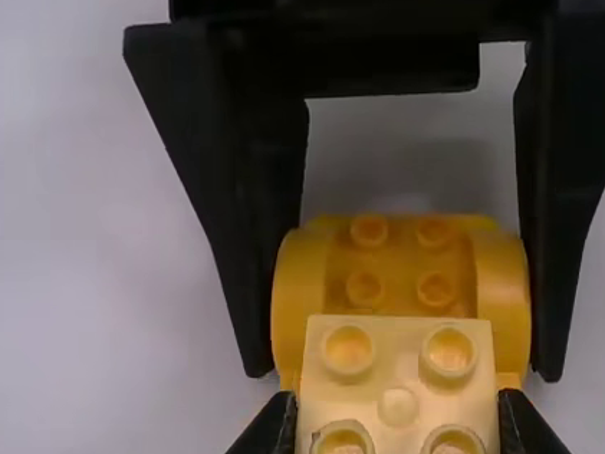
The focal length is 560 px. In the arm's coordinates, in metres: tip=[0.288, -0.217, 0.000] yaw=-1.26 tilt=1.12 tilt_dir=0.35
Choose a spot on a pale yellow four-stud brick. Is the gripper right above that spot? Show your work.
Pale yellow four-stud brick: at (397, 408)
Where the gripper would land: (387, 426)
Gap right in the image: about 0.003 m
Gap up in the image: about 0.001 m
Image right, in the arm's axes = (cos(yaw), sin(yaw)) = (cos(-1.26), sin(-1.26)) = (0.306, -0.952)
Image up, in the arm's axes = (-sin(yaw), cos(yaw)) = (0.952, 0.306)
Move = gap right * image right + gap up * image up = 0.003 * (0.306, -0.952) + 0.001 * (0.952, 0.306) = (0.002, -0.003) m
Goal = tip + move = (0.288, -0.217) + (0.002, -0.003) = (0.290, -0.220) m
Length of the move = sqrt(0.002^2 + (-0.003)^2) = 0.004 m
Lined up (within 0.02 m)? 0.004 < 0.02, so yes
